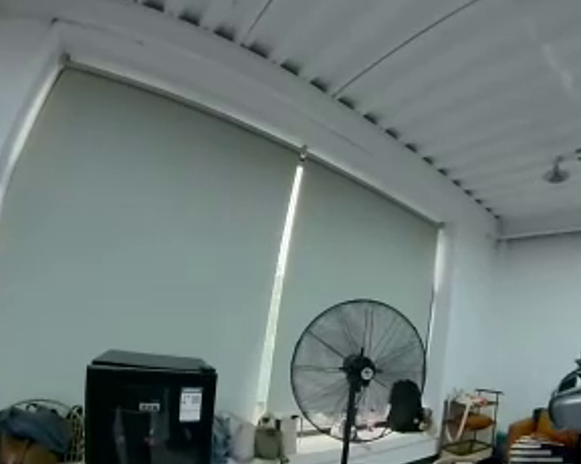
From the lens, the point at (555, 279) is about 2.6 m away.
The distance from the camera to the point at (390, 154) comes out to 2.5 m.
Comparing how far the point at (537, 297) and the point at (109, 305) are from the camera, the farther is the point at (537, 297).
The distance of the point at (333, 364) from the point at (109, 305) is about 1.3 m.
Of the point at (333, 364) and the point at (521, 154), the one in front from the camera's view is the point at (333, 364).
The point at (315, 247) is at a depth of 2.3 m.
